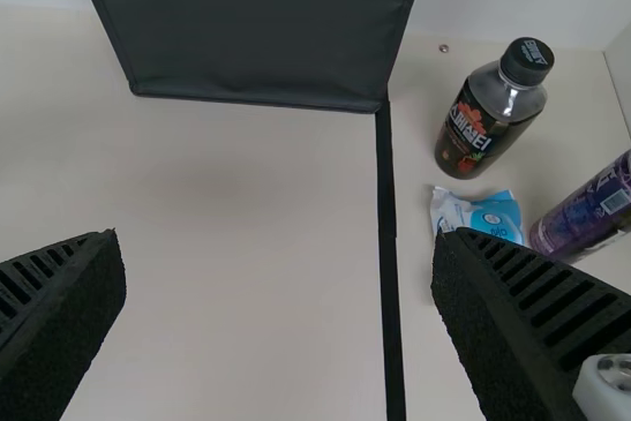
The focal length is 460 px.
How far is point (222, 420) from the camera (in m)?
0.387
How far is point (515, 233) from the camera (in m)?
0.415
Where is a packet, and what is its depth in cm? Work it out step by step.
Pixel: (478, 215)
Edges: (431, 213), (522, 218)
Size in pixels = √((522 - 431)² + (218 - 213)²) = 91 px
Physical size ≈ 8.7 cm
Depth = focal length × physical size / size in pixels = 460 × 8.7 / 91 = 44.0 cm
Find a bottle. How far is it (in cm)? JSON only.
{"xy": [483, 122], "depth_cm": 41.9}
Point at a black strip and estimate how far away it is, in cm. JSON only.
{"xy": [390, 284], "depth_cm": 45.1}
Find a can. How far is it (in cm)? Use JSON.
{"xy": [605, 208], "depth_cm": 38.1}
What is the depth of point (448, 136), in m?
0.474
